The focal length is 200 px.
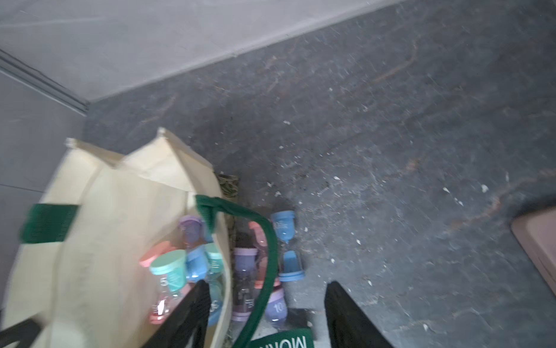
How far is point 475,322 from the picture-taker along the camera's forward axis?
0.28 m

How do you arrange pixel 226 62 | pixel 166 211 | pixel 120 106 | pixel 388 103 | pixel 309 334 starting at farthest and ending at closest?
1. pixel 120 106
2. pixel 226 62
3. pixel 388 103
4. pixel 166 211
5. pixel 309 334

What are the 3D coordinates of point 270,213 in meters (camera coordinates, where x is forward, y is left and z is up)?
(0.385, 0.016, -0.072)

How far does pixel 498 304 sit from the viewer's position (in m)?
0.28

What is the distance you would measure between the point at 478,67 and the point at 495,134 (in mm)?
125

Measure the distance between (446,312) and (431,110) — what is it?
11.81 inches

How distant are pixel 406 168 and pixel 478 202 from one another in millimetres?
103

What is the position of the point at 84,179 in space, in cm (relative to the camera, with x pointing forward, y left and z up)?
(20.7, 20.9, -0.6)

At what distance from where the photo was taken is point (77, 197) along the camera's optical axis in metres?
0.21

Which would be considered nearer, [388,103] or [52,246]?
[52,246]

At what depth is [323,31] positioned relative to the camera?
48.1cm

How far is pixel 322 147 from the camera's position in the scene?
1.307ft

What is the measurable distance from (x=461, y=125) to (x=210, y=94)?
0.53 m

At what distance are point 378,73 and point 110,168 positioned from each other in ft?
1.57

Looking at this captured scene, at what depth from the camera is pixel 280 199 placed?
389 mm

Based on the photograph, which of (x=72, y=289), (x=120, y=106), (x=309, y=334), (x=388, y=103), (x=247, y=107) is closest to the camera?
(x=72, y=289)

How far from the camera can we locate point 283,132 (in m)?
0.43

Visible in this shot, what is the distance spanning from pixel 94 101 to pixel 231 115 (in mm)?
534

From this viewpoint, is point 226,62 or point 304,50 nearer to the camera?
point 304,50

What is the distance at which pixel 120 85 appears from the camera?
60.0cm

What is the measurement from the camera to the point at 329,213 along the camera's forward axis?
0.36m

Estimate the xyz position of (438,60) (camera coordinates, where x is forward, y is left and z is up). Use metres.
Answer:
(0.395, -0.306, 0.202)

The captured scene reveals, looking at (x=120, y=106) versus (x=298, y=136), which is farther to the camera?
(x=120, y=106)
